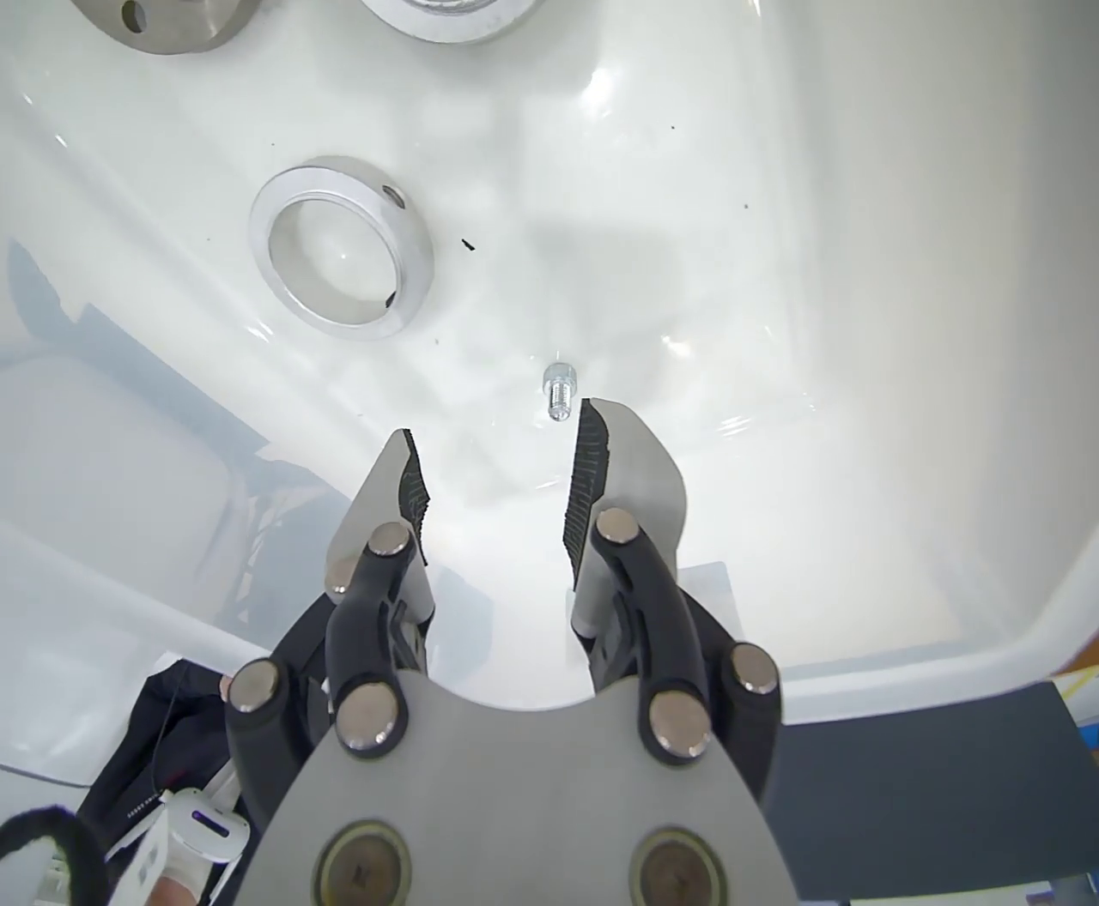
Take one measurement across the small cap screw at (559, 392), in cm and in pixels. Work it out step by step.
Real size ≈ 2.2 cm
Edge pixels: (559, 361), (559, 421)
Size in pixels = 421 - 361 = 60 px
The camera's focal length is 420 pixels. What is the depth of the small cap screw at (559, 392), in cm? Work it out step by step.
Distance = focal length · real size / size in pixels = 420 · 2.2 / 60 = 15.4 cm
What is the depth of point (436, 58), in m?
0.092
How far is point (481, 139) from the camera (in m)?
0.103
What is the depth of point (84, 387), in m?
0.179
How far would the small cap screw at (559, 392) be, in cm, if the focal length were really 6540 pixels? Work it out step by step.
Distance = focal length · real size / size in pixels = 6540 · 2.2 / 60 = 239.8 cm
